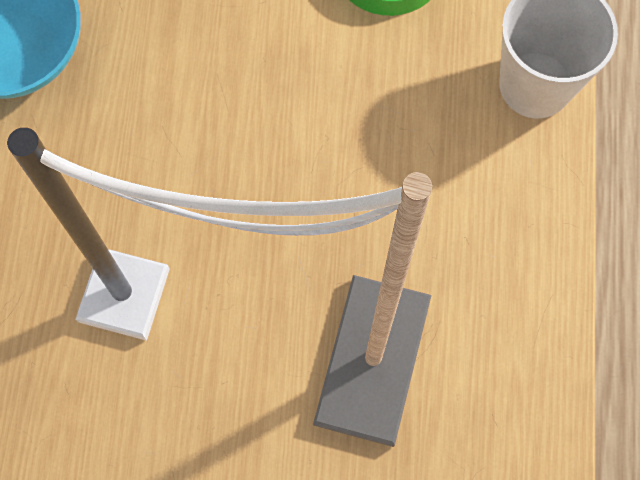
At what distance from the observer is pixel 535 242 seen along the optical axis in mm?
848

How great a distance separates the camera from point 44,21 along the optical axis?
0.897 m

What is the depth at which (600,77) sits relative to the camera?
5.994 ft

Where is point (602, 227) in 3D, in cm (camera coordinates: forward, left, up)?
(175.0, -44.5, 2.0)

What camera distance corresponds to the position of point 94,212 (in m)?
0.854

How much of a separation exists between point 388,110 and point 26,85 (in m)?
0.286

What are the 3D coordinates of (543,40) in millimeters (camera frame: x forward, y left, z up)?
(874, -176, 157)

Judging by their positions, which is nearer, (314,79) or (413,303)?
(413,303)

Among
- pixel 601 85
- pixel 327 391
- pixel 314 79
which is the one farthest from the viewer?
pixel 601 85

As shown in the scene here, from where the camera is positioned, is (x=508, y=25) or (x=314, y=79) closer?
(x=508, y=25)

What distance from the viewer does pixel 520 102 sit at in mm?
855

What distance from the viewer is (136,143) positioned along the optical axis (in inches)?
34.28

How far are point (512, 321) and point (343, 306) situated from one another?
127mm

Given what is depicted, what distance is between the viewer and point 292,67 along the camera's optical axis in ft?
2.922

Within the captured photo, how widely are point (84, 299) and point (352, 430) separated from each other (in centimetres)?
21.8

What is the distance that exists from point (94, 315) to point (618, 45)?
4.200 feet

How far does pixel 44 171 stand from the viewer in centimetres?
56.6
